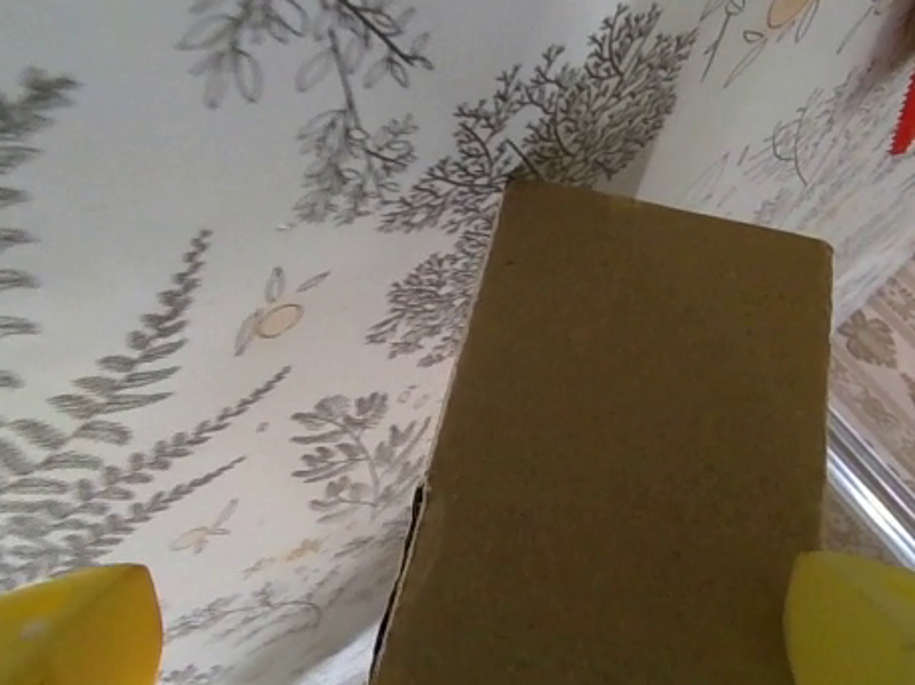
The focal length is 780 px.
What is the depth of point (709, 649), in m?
0.095
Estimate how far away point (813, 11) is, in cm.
14.2
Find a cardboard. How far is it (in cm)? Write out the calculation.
Pixel: (581, 635)
Endpoints: (427, 487), (817, 508)
Apparent size = sqrt((817 - 427)^2 + (508 - 487)^2) = 391 px
Real size: about 5.1 cm
Depth = focal length * real size / apparent size = 780 * 5.1 / 391 = 10.2 cm
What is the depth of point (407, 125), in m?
0.098
